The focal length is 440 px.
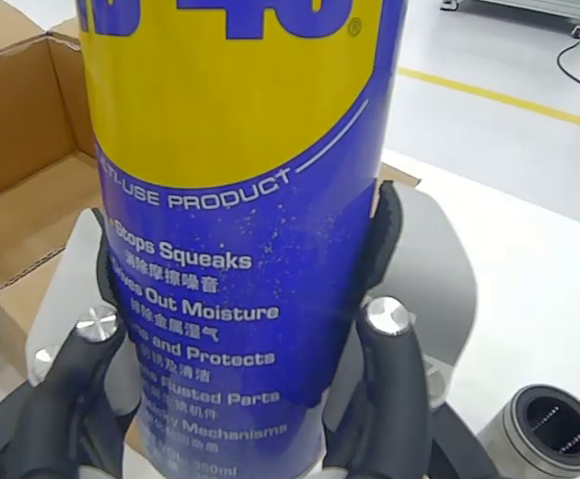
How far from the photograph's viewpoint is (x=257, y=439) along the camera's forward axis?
4.23 inches

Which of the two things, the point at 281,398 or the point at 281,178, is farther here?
the point at 281,398

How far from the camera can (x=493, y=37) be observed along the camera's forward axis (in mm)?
2775

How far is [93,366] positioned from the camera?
7.8 centimetres

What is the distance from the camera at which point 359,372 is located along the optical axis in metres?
0.087

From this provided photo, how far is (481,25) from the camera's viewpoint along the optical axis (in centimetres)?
293.7

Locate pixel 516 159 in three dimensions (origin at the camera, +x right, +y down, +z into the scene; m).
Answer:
(0.883, -0.313, 1.815)

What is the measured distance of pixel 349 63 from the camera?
0.070m

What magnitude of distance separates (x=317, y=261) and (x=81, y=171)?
498 mm

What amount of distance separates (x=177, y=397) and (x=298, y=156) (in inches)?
2.49

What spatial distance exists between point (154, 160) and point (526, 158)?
2007mm

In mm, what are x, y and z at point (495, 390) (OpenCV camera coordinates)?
(157, 116, 363)

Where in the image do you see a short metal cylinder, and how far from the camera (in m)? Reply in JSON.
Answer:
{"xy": [551, 427], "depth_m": 0.294}

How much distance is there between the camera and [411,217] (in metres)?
0.101

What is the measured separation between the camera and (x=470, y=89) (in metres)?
2.257

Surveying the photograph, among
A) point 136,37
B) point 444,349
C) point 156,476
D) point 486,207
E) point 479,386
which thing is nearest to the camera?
point 136,37

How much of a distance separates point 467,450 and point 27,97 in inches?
20.63

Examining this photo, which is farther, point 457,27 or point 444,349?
point 457,27

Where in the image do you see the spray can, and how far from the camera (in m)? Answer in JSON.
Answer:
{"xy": [241, 66], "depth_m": 0.063}
